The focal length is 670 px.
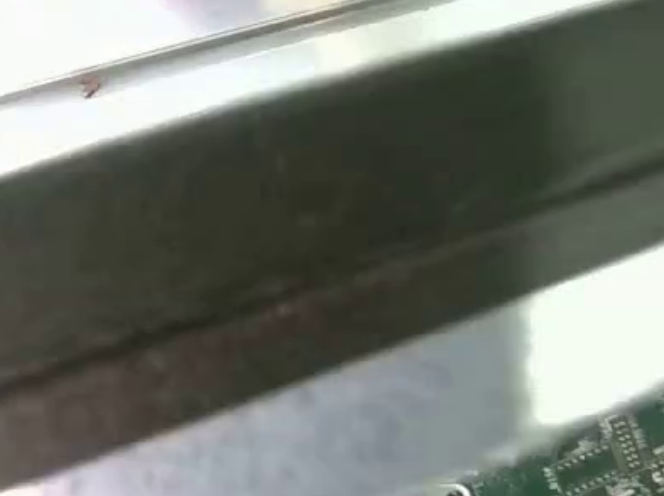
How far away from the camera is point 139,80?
245 mm

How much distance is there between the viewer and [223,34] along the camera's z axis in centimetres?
25.2

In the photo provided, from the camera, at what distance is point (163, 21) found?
0.817ft

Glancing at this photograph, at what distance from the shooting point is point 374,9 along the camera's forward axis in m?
0.27

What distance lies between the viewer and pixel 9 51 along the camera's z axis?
0.770 ft

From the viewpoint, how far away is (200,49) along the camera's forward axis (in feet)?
0.82

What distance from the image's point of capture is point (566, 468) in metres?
0.19

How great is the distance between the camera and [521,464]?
18.8 cm

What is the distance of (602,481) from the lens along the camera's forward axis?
0.19 metres
